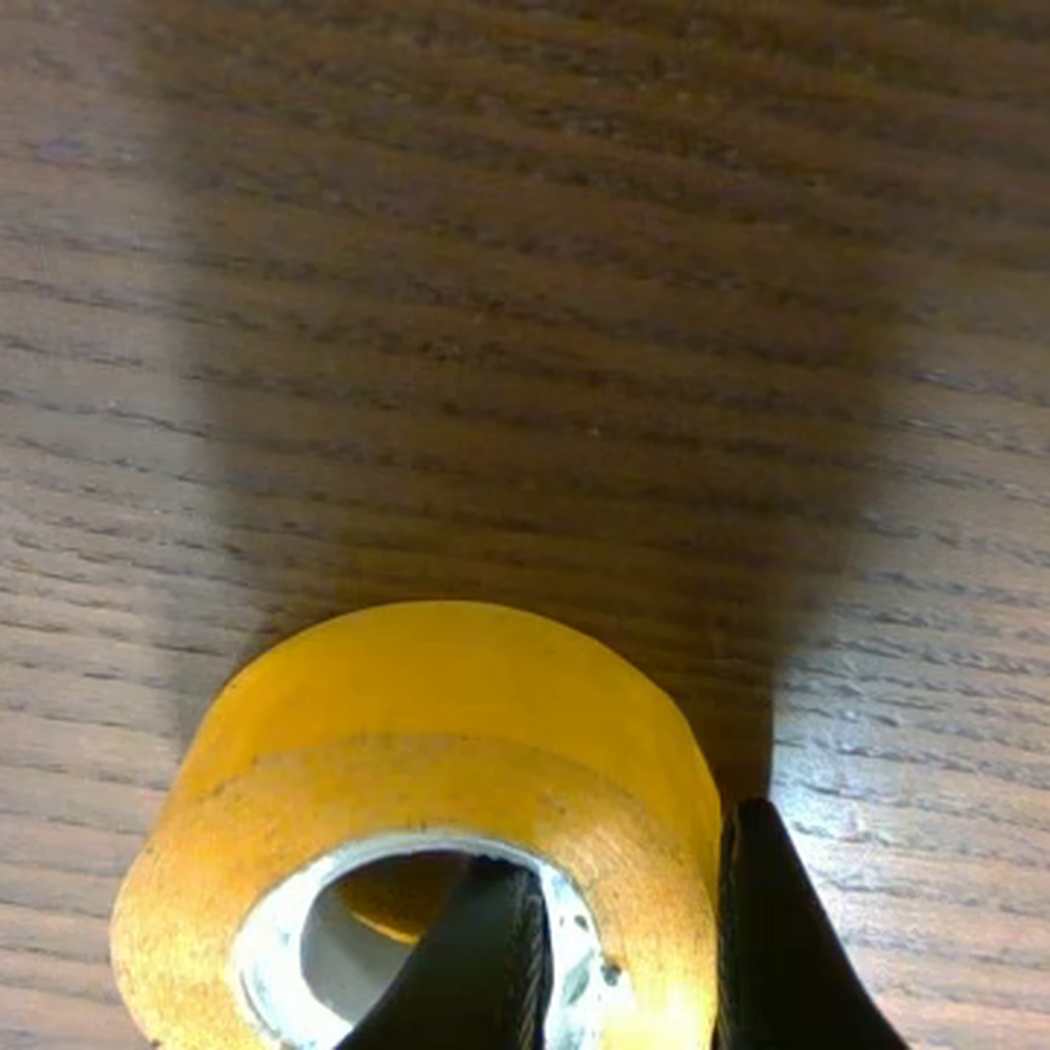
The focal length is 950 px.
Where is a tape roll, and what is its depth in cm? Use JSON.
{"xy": [438, 727], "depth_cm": 7.2}
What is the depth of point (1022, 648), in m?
0.086
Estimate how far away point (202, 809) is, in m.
0.074
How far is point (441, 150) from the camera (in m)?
0.066
